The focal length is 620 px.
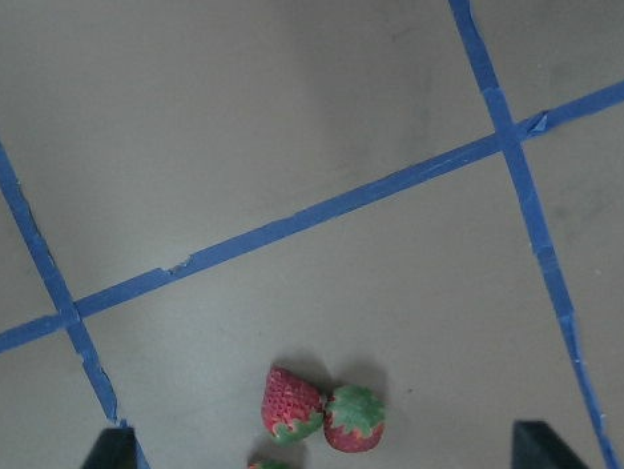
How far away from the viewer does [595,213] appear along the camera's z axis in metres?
0.330

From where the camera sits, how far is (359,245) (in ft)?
1.060

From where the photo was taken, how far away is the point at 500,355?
1.115 feet

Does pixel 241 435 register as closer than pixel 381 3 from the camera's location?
No

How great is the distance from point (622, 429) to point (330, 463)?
0.161 meters

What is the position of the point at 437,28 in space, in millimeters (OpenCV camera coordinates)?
(62, -102, 307)

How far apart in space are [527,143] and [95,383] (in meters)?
0.257

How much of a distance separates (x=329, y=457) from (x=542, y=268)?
0.153m

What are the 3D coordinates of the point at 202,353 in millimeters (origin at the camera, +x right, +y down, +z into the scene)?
(-58, 63, 326)

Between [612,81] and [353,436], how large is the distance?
0.220 m

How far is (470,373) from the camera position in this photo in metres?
0.341

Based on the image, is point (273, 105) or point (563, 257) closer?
point (273, 105)

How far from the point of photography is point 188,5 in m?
0.295

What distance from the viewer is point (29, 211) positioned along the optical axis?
0.305 metres

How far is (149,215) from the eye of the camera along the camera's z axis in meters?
0.311

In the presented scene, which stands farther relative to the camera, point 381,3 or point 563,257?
point 563,257

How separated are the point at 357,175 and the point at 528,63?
10.2cm

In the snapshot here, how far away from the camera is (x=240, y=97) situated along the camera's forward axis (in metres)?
0.305

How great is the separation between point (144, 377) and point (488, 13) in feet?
0.841

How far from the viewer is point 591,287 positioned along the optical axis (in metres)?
0.337

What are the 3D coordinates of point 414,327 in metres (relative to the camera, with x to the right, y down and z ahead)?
(0.054, 0.049, 0.334)
